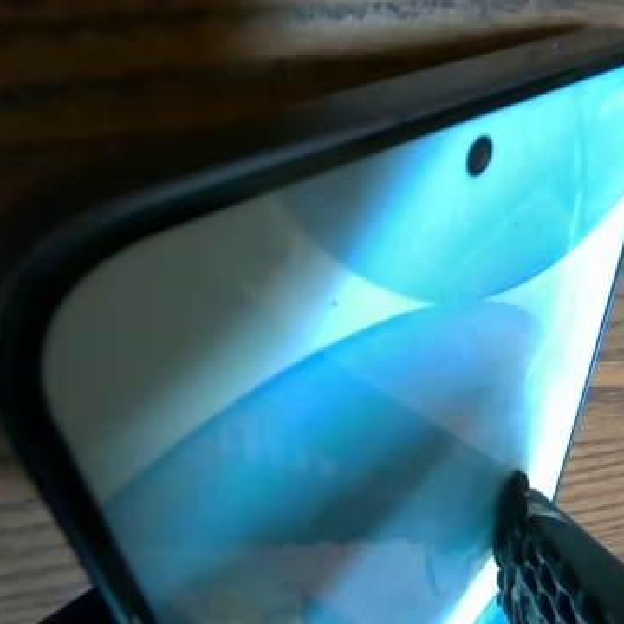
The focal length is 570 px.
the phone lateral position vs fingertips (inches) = 0.3 to the left
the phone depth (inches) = 2.3
